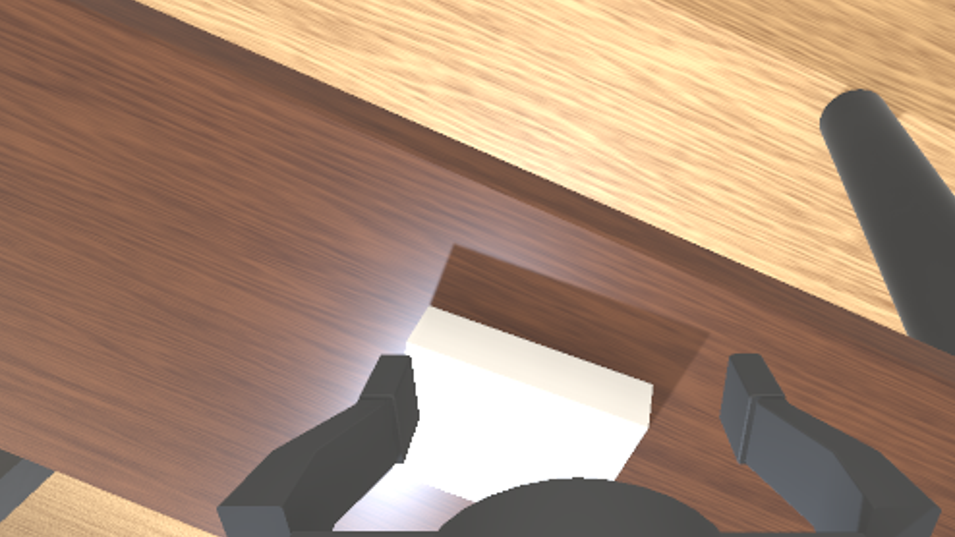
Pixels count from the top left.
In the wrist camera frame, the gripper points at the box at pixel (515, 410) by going down.
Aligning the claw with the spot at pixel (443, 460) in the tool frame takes 3 in to the left and 7 in down.
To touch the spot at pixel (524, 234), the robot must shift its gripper 1 in to the left, 0 in up and 5 in forward.
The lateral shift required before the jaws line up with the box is 1 in to the left.
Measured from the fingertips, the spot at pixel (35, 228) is 17 in away.
